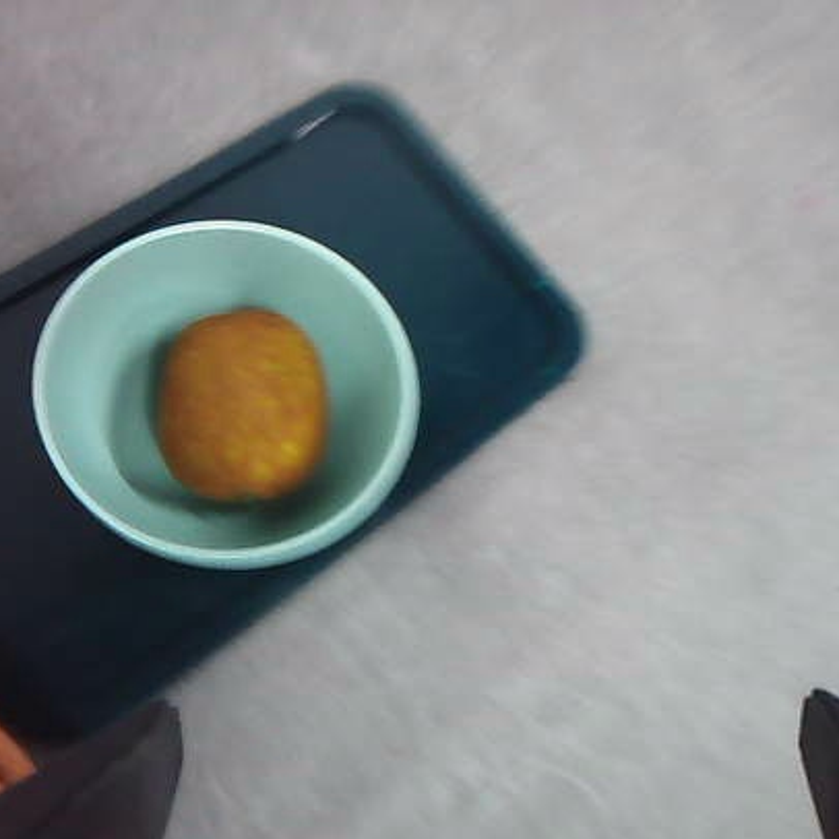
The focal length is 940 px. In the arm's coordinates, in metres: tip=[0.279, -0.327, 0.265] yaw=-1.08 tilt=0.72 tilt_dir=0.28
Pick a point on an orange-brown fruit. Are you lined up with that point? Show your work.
Orange-brown fruit: at (242, 404)
Going straight down, the gripper lands at: (383, 797)
Error right in the picture ≈ -0.056 m
Error up in the picture ≈ 0.128 m
Picture right, in the arm's axes = (cos(yaw), sin(yaw)) = (cos(-1.08), sin(-1.08)) = (0.471, -0.882)
Picture up, in the arm's axes = (-sin(yaw), cos(yaw)) = (0.882, 0.471)
Move = error right * picture right + error up * picture up = -0.056 * (0.471, -0.882) + 0.128 * (0.882, 0.471) = (0.087, 0.110) m
Goal = tip + move = (0.279, -0.327) + (0.087, 0.110) = (0.366, -0.217) m
Distance to move = sqrt(0.087^2 + 0.110^2) = 0.140 m
Lined up (within 0.02 m)? 0.140 >= 0.02, so no
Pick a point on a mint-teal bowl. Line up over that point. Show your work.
Mint-teal bowl: at (366, 342)
Going straight down, the gripper lands at: (383, 797)
Error right in the picture ≈ -0.015 m
Error up in the picture ≈ 0.158 m
Picture right, in the arm's axes = (cos(yaw), sin(yaw)) = (cos(-1.08), sin(-1.08)) = (0.471, -0.882)
Picture up, in the arm's axes = (-sin(yaw), cos(yaw)) = (0.882, 0.471)
Move = error right * picture right + error up * picture up = -0.015 * (0.471, -0.882) + 0.158 * (0.882, 0.471) = (0.132, 0.088) m
Goal = tip + move = (0.279, -0.327) + (0.132, 0.088) = (0.411, -0.239) m
Distance to move = sqrt(0.132^2 + 0.088^2) = 0.159 m
Lined up already (within 0.02 m)? 0.159 >= 0.02, so no
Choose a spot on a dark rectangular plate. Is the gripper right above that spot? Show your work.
Dark rectangular plate: at (461, 290)
Going straight down, the gripper lands at: (383, 797)
Error right in the picture ≈ 0.026 m
Error up in the picture ≈ 0.210 m
Picture right, in the arm's axes = (cos(yaw), sin(yaw)) = (cos(-1.08), sin(-1.08)) = (0.471, -0.882)
Picture up, in the arm's axes = (-sin(yaw), cos(yaw)) = (0.882, 0.471)
Move = error right * picture right + error up * picture up = 0.026 * (0.471, -0.882) + 0.210 * (0.882, 0.471) = (0.197, 0.076) m
Goal = tip + move = (0.279, -0.327) + (0.197, 0.076) = (0.476, -0.251) m
Distance to move = sqrt(0.197^2 + 0.076^2) = 0.211 m
Lined up (within 0.02 m)? 0.211 >= 0.02, so no
